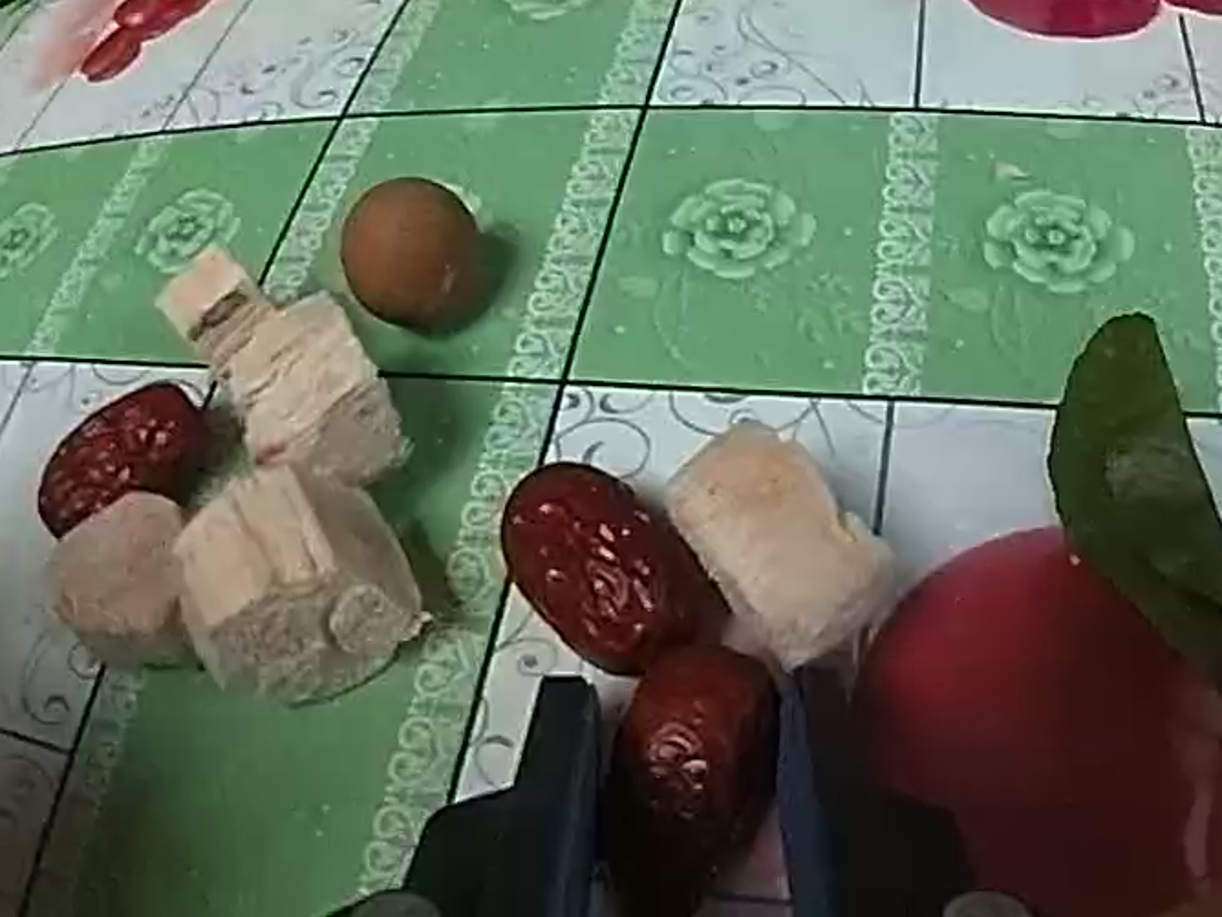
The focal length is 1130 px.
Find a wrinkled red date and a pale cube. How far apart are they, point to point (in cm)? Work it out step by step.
Wrinkled red date: pixel (688, 784), depth ≈ 11.0 cm
Pale cube: pixel (780, 546), depth ≈ 12.1 cm
Gap in the image plane ≈ 2.5 cm
Depth gap = 12.1 - 11.0 = 1.1 cm
Total distance = sqrt(gap in the image plane^2 + depth gap^2) = sqrt(2.5^2 + 1.1^2) = 2.7 cm
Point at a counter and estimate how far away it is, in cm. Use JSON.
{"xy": [1056, 246], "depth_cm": 15.6}
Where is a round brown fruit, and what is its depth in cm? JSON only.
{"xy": [412, 251], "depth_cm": 15.3}
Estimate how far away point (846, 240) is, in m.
0.162
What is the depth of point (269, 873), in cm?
12.4
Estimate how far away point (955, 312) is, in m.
0.152
